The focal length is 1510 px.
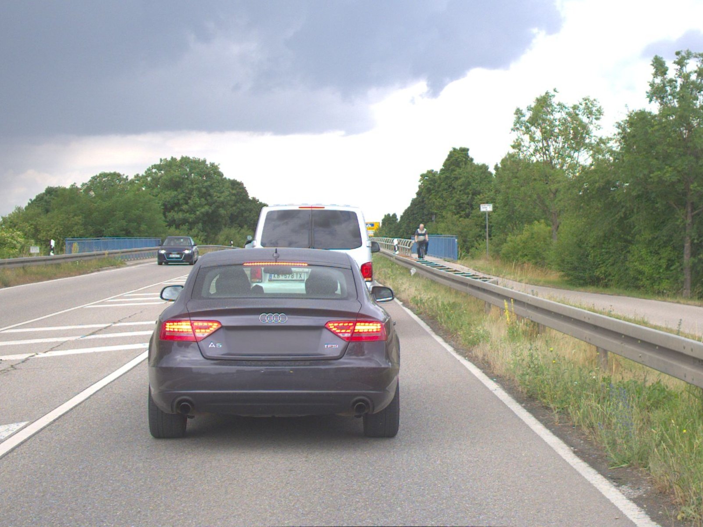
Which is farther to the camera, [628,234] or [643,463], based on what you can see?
[628,234]

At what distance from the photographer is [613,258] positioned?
42.9 m

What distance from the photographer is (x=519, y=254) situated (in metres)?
60.9

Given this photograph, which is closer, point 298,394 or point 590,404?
point 298,394

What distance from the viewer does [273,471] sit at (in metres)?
9.71

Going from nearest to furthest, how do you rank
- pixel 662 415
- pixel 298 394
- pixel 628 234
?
pixel 298 394 → pixel 662 415 → pixel 628 234

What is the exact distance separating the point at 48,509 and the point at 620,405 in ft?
15.6

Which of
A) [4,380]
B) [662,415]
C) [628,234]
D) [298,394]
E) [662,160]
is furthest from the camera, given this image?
[628,234]

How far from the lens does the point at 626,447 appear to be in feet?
33.1

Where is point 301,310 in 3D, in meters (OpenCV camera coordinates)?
(-0.34, 0.32, 10.24)

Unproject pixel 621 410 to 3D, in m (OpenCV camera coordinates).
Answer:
(2.00, 1.09, 11.17)

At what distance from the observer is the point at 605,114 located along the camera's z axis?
166 feet

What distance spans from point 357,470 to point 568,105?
43.3 meters

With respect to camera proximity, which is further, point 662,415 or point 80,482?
point 662,415

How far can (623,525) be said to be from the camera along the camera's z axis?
7.89 m

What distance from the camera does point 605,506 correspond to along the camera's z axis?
853cm

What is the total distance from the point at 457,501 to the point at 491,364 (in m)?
8.83

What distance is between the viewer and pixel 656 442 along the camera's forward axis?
32.2ft

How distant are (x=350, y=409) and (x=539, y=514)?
7.36 feet

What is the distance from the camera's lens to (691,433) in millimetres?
9762

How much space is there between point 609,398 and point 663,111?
972 inches

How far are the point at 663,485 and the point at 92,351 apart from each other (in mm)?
11378

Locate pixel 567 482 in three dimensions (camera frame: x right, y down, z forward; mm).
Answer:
(1335, 1347, 9297)
